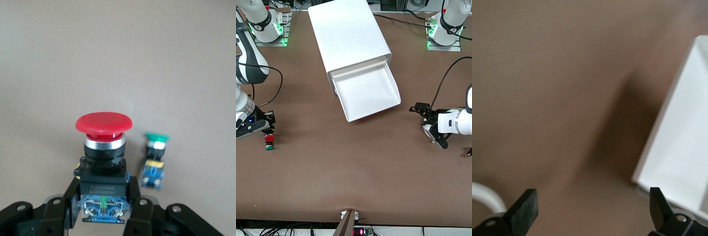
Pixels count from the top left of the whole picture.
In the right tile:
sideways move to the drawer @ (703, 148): 20.0 cm right
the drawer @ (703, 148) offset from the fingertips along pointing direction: 20.6 cm
